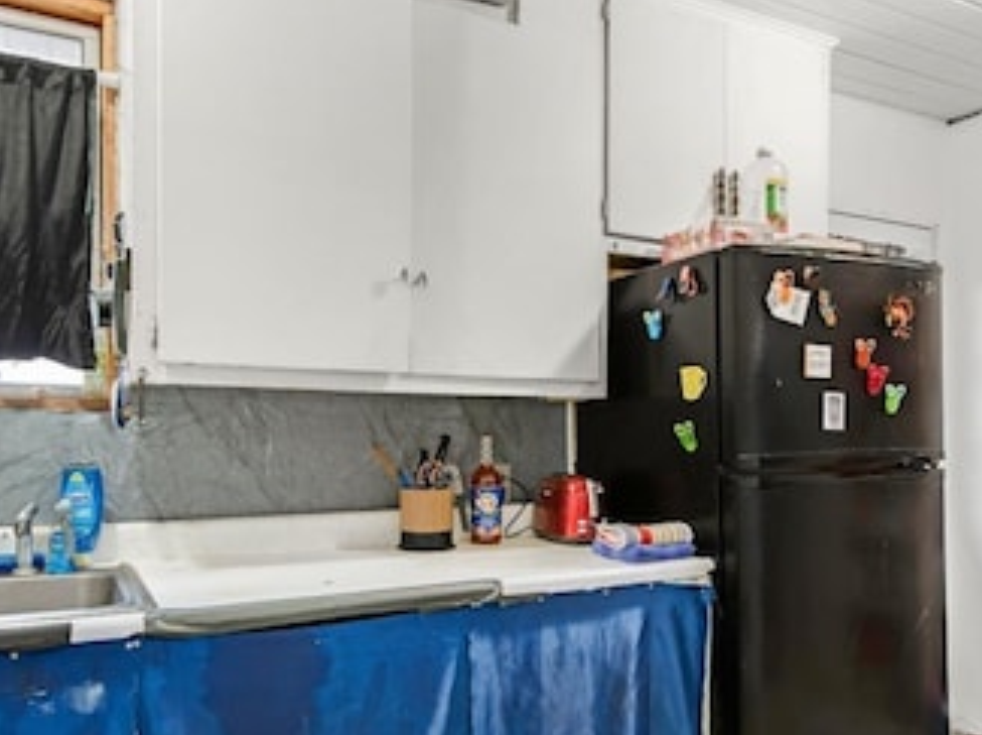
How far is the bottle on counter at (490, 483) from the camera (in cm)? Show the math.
Edge pixels: (487, 434), (487, 545)
Physical size ≈ 31.0 cm
Size in the image = 545 - 434 = 111 px
Focal length ≈ 890 px
Distance from the camera = focal length · physical size / size in the image = 890 · 31.0 / 111 = 248.6 cm
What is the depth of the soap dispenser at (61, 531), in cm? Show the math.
Edge pixels: (57, 500), (61, 574)
Physical size ≈ 16.6 cm
Size in the image = √((61 - 57)² + (574 - 500)²) = 74 px
Distance from the camera = focal length · physical size / size in the image = 890 · 16.6 / 74 = 199.6 cm
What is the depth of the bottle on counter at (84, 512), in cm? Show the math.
Edge pixels: (82, 462), (82, 562)
Physical size ≈ 22.9 cm
Size in the image = 562 - 462 = 100 px
Distance from the camera = focal length · physical size / size in the image = 890 · 22.9 / 100 = 203.8 cm
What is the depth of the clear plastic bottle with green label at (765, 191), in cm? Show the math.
Edge pixels: (767, 148), (767, 231)
Physical size ≈ 25.3 cm
Size in the image = 231 - 148 = 83 px
Distance from the camera = focal length · physical size / size in the image = 890 · 25.3 / 83 = 271.3 cm
